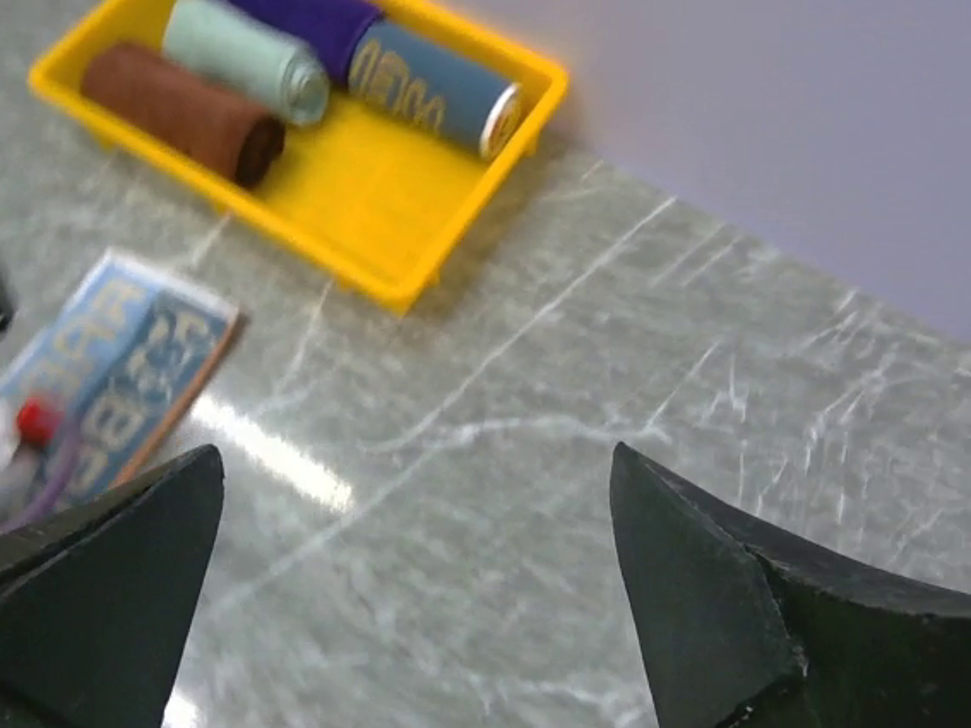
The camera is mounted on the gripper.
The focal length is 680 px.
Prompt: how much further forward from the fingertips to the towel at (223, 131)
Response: 0.390 metres.

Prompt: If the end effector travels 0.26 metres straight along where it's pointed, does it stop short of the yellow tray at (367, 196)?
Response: Yes.

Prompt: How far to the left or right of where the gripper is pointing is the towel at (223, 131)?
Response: Left: 0.160 metres.

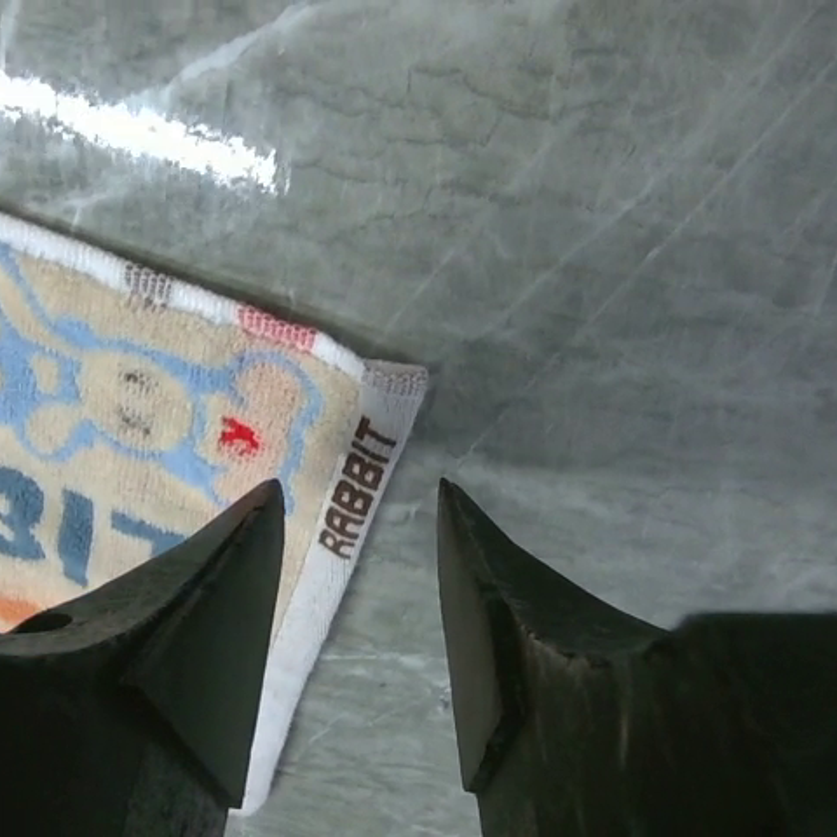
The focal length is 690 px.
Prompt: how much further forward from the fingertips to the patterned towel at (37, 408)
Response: 0.032 metres.

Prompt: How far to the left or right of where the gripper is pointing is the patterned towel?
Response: Left: 0.084 metres.

